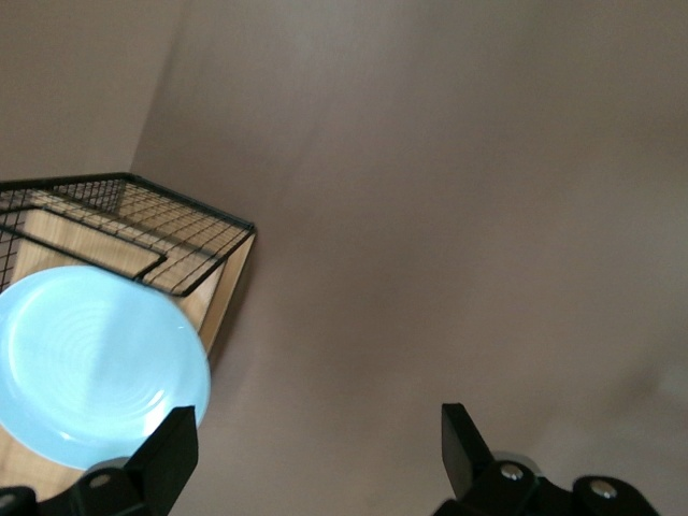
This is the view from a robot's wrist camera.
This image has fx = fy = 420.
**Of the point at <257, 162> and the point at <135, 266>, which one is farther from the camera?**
the point at <257, 162>

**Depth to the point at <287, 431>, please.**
approximately 56.4 centimeters

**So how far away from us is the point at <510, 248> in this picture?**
approximately 50.9 centimeters

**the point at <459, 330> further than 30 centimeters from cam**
yep

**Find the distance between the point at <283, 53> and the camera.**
approximately 44.1 centimeters

